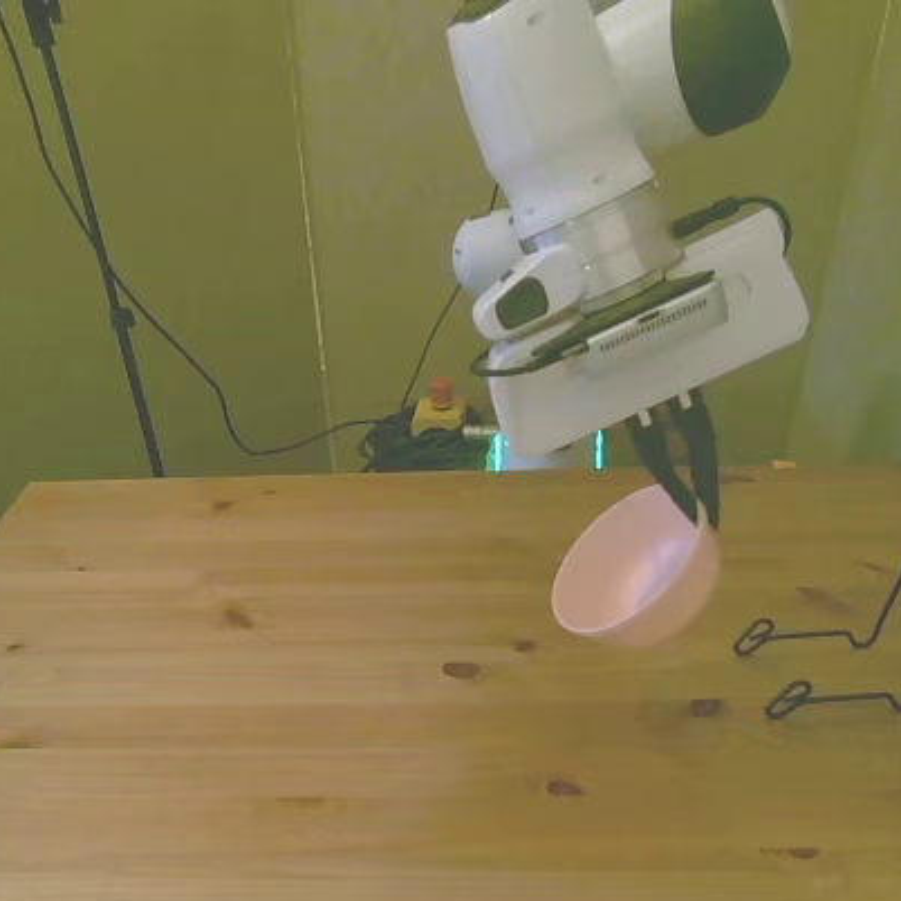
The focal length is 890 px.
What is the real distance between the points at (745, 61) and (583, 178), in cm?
11.9
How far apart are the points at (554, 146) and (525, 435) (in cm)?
16.7
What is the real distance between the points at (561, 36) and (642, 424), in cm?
22.4
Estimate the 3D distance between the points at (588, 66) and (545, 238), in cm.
8.9
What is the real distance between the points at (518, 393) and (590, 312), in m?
0.064
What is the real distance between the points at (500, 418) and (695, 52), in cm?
23.3
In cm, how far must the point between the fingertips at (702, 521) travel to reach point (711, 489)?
2.8
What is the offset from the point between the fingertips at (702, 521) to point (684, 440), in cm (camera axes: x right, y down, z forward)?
-2.1, -5.1, -3.0
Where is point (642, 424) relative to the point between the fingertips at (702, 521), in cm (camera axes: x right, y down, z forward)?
-4.9, -6.0, -3.3
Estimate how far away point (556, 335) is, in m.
0.527
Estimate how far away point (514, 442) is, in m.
0.559
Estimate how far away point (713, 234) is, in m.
0.530
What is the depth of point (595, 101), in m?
0.475
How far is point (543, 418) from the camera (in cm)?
55.5
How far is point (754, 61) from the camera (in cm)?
50.3
